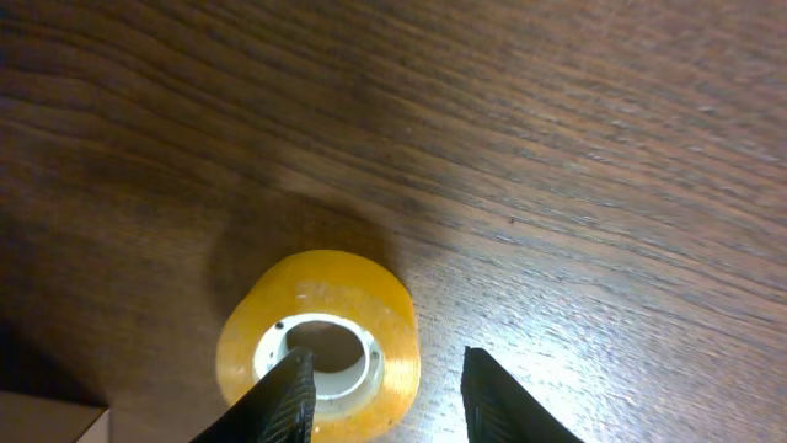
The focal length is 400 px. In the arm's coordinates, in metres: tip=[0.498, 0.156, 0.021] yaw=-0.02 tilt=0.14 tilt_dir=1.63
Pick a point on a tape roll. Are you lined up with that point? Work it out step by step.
Tape roll: pixel (328, 287)
Where the gripper would land: (389, 344)
Offset right in the picture ≈ -0.015 m
Offset up in the picture ≈ 0.015 m
Picture right, in the arm's axes = (cos(yaw), sin(yaw)) = (cos(-0.02), sin(-0.02)) = (1.000, -0.020)
Picture up, in the arm's axes = (-sin(yaw), cos(yaw)) = (0.020, 1.000)
Move = offset right × picture right + offset up × picture up = -0.015 × (1.000, -0.020) + 0.015 × (0.020, 1.000) = (-0.015, 0.015) m
Target = tip + move = (0.498, 0.156) + (-0.015, 0.015) = (0.483, 0.171) m
Distance to move = √((-0.015)² + 0.015²) = 0.021 m
Lined up (within 0.02 m)? 0.021 ≥ 0.02, so no
